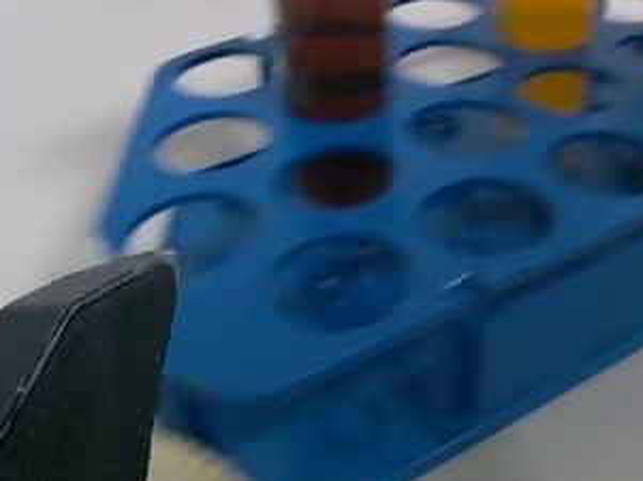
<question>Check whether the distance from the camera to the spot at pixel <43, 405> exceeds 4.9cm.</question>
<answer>Yes.</answer>
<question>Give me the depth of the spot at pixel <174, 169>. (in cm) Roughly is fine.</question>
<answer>The camera is 20cm from the spot at pixel <174, 169>.</answer>
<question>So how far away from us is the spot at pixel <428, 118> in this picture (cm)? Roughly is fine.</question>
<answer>21cm, roughly.</answer>
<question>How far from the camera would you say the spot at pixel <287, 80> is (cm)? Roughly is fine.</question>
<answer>Maybe 21cm.</answer>
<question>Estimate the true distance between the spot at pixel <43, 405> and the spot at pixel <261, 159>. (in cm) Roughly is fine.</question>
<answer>approx 13cm</answer>
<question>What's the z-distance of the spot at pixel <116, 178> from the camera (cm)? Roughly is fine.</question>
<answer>Its depth is about 20cm.</answer>
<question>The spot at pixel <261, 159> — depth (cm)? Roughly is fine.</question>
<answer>20cm, roughly.</answer>
